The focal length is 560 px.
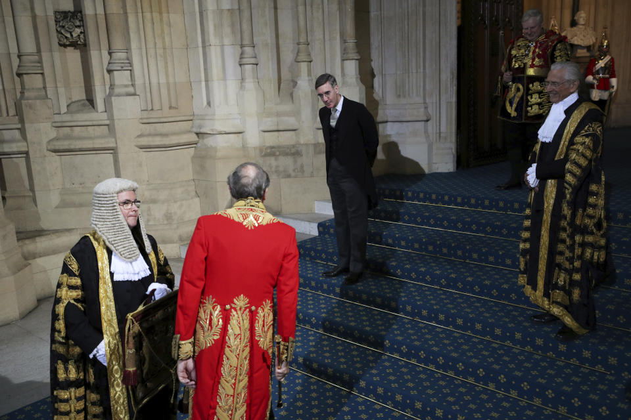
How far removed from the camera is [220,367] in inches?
94.6

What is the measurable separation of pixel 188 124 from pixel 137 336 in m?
4.40

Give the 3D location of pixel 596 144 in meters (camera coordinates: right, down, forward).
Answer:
(1.70, -0.40, 3.37)

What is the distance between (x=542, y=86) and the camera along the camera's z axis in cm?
541

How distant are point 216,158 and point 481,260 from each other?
10.1 feet

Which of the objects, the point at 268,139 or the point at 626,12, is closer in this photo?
the point at 268,139

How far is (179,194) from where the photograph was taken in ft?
21.0

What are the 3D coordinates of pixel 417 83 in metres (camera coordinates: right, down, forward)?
(1.28, -1.61, 7.04)

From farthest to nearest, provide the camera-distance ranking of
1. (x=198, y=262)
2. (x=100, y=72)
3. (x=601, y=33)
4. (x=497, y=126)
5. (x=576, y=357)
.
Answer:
(x=601, y=33) → (x=497, y=126) → (x=100, y=72) → (x=576, y=357) → (x=198, y=262)

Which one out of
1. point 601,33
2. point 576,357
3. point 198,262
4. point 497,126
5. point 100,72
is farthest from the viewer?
point 601,33

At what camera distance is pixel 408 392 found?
3.50 meters

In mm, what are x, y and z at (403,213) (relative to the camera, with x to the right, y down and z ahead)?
(891, 36, 5617)

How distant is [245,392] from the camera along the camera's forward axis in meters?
2.43

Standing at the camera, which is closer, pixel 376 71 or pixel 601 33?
pixel 376 71

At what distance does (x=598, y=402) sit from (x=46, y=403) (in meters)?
3.46

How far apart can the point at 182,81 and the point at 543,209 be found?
436cm

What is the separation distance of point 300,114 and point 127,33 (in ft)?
6.76

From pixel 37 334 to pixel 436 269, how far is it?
11.3 feet

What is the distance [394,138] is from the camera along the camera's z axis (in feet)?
23.5

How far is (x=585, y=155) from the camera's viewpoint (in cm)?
334

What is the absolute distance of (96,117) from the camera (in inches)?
244

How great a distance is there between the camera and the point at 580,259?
11.2 ft

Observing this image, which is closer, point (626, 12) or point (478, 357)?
point (478, 357)
